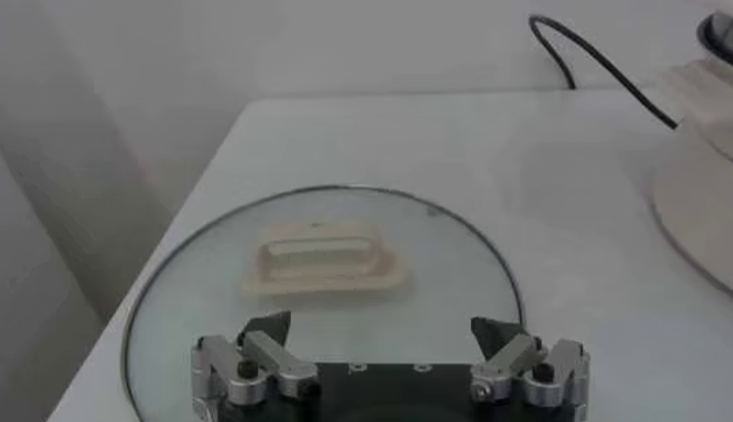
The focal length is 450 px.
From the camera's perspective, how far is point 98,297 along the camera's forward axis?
0.845 meters

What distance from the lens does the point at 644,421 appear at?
254 mm

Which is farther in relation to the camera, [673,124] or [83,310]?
[83,310]

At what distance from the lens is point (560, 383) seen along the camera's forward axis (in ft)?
0.485

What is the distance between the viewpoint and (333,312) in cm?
31.6

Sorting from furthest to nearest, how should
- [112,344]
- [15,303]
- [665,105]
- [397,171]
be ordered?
[665,105]
[15,303]
[397,171]
[112,344]

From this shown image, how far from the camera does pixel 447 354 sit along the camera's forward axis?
289 millimetres

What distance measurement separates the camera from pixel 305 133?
547mm

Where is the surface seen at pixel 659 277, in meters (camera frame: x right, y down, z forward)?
(0.221, 0.050, 0.339)

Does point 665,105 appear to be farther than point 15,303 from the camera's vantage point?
Yes

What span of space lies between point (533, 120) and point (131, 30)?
0.523m

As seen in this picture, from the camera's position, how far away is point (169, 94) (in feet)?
2.051

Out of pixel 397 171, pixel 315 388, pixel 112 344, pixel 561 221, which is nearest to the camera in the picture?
pixel 315 388

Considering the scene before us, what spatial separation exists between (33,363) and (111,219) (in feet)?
0.853

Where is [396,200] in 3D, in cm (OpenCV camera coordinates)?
(2.8, -1.0, 42.0)

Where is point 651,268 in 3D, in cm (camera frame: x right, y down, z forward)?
(22.1, 4.4, 34.9)

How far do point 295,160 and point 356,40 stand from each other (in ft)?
0.660

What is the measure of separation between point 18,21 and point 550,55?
69.4 cm

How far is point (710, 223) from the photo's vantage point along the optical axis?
1.058 ft

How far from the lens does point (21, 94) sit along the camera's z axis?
622 mm

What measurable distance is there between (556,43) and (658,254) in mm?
341

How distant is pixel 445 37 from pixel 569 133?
7.85 inches

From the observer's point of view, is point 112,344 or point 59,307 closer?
point 112,344
